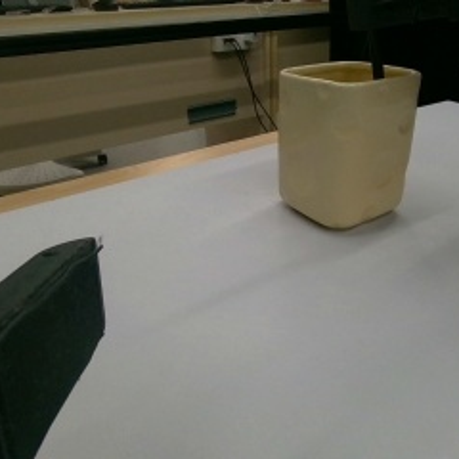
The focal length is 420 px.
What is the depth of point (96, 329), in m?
0.091
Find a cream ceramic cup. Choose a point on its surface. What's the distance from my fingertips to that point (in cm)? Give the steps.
Where the fingertips would meet: at (282, 257), depth: about 11.4 cm
Cream ceramic cup: at (347, 119), depth: about 27.1 cm
Forward = object depth - fingertip depth = 27.1 - 11.4 = 15.7 cm
Right of the fingertips: about 5.6 cm
Down from the fingertips: about -7.9 cm
Distance = sqrt(forward^2 + right^2 + down^2) = sqrt(15.7^2 + 5.6^2 + (-7.9)^2) = 18.4 cm
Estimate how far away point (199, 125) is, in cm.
161.6
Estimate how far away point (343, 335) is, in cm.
22.4
